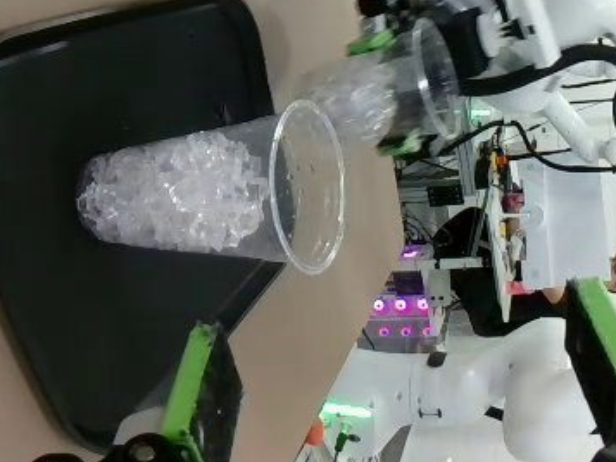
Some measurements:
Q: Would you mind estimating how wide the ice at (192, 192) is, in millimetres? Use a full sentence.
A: Measured across, the ice at (192, 192) comes to 61 mm.
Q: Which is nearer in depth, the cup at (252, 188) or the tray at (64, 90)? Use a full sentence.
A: Comparing the cup at (252, 188) and the tray at (64, 90), the smaller distance from the camera belongs to the cup.
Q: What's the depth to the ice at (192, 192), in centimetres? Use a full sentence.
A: Relative to the camera, the ice at (192, 192) sits at a depth of 30.9 cm.
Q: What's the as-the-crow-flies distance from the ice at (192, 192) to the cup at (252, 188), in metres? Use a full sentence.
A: Going straight from the ice at (192, 192) to the cup at (252, 188) covers 0.039 m.
